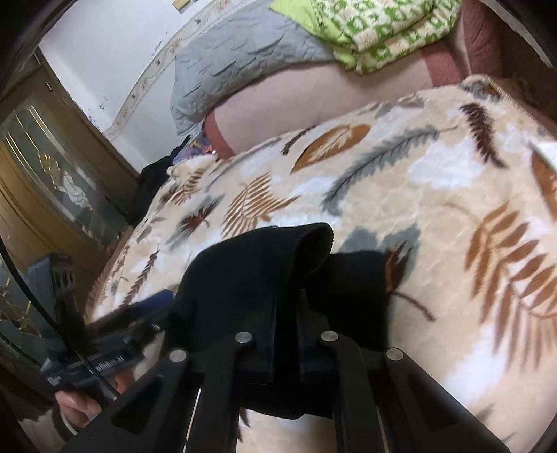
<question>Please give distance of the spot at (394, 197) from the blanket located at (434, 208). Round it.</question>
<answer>2 in</answer>
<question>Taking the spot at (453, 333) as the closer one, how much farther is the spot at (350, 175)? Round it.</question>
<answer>7 in</answer>
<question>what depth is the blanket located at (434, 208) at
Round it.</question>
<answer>7 in</answer>
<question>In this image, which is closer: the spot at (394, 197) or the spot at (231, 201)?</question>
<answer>the spot at (394, 197)</answer>
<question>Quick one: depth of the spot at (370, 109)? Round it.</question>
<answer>15 in</answer>
